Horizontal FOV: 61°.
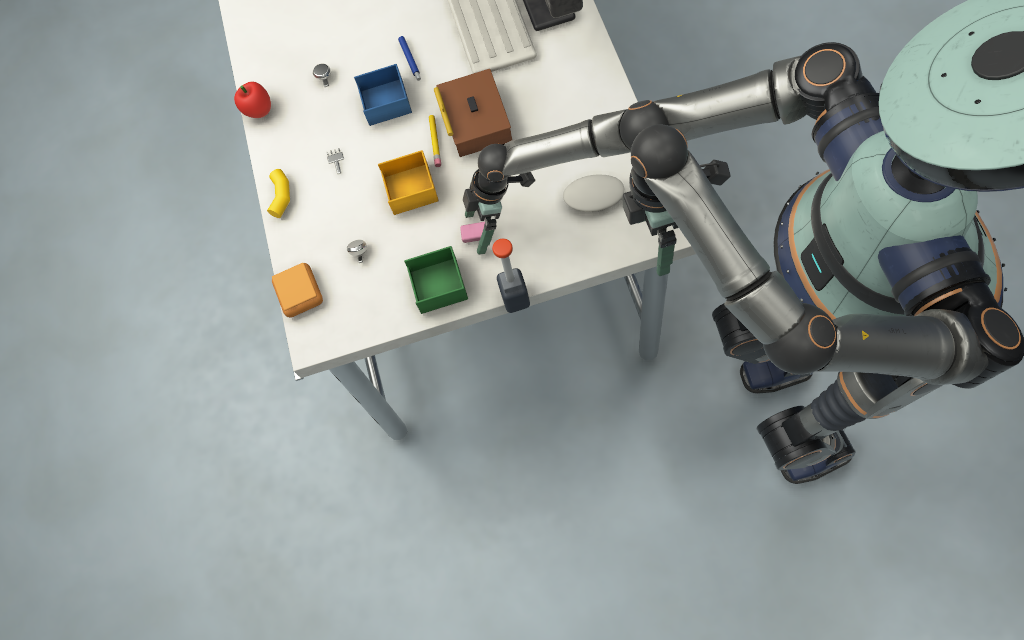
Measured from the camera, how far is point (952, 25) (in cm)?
105.2

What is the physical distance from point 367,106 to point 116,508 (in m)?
1.363

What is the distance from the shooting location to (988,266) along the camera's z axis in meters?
1.390

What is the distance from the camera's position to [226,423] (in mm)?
2514

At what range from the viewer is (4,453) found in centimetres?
255.3

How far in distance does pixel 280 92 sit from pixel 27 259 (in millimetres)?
1328

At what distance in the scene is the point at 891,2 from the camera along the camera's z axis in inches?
111.19

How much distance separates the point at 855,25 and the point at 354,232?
187.9 centimetres

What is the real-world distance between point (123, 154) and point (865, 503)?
251.7 centimetres

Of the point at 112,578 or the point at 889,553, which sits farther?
the point at 112,578

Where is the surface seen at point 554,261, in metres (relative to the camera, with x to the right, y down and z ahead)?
(0.086, -0.118, 1.775)

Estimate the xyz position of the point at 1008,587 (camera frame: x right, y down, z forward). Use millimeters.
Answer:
(1205, 649, 2130)

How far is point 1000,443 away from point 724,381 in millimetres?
708

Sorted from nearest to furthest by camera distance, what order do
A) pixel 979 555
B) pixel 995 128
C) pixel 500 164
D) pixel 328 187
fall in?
pixel 995 128, pixel 500 164, pixel 328 187, pixel 979 555

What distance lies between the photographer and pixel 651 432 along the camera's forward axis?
2371mm

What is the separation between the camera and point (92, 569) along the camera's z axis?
7.850ft

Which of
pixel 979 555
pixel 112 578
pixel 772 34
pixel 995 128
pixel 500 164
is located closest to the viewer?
pixel 995 128

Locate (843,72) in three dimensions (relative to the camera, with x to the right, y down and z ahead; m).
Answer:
(0.498, -0.372, 1.318)

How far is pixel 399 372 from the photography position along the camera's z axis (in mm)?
2517

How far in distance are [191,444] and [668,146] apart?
192.1 cm

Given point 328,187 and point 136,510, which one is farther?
point 136,510

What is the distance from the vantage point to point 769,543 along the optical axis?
2.229m

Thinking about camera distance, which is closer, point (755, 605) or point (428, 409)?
point (755, 605)
